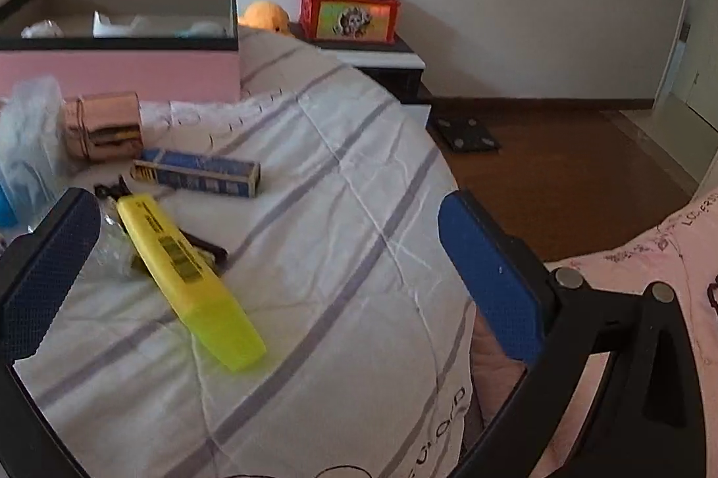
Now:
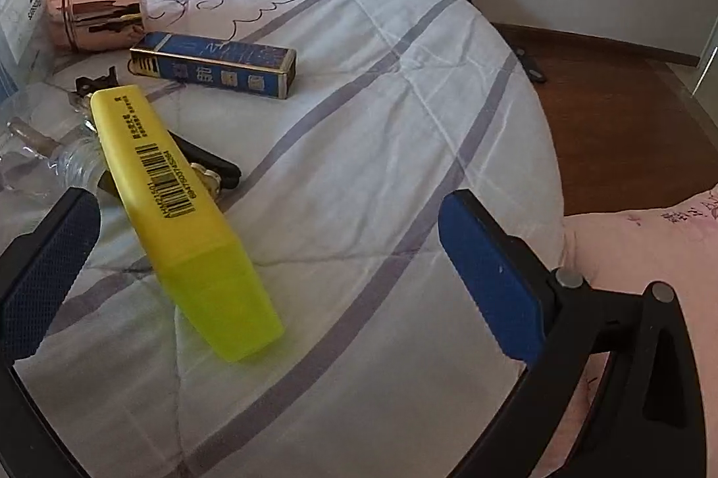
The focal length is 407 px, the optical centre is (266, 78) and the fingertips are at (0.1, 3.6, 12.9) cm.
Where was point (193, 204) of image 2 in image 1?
[201, 273]
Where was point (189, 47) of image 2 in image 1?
[180, 161]
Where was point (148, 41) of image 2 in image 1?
[146, 155]
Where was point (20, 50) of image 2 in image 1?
[53, 164]
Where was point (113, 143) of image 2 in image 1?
[141, 237]
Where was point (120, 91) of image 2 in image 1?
[139, 199]
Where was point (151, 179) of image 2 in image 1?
[172, 259]
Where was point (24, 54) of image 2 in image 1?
[54, 166]
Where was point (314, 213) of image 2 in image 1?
[280, 277]
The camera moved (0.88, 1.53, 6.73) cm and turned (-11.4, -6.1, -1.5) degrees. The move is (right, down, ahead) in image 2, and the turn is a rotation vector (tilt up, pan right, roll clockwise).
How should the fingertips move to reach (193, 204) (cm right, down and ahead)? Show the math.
Match in image 1: (201, 273)
Lens distortion: too large to triangulate
Depth by eye ≈ 11.1 cm
Right of the camera ≈ -2.1 cm
Down from the camera ≈ 3.6 cm
Offset = (right, down, depth) - fingertips = (-2.1, 3.6, 11.1) - (0.1, 3.6, 12.9) = (-2.2, 0.0, -1.8) cm
If I closed now, would that point be between the fingertips? maybe
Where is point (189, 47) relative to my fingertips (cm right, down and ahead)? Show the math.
Match in image 1: (180, 161)
Lens distortion: too large to triangulate
Depth by eye ≈ 19.1 cm
Right of the camera = (x - centre x) · depth / focal length = (189 - 266) · 19.1 / 407 = -3.6 cm
Down from the camera = (y - centre y) · depth / focal length = (47 - 78) · 19.1 / 407 = -1.5 cm
Offset = (right, down, depth) - fingertips = (-3.6, -1.5, 19.1) - (0.1, 3.6, 12.9) = (-3.7, -5.1, 6.2) cm
If I closed now, would that point be between the fingertips? no
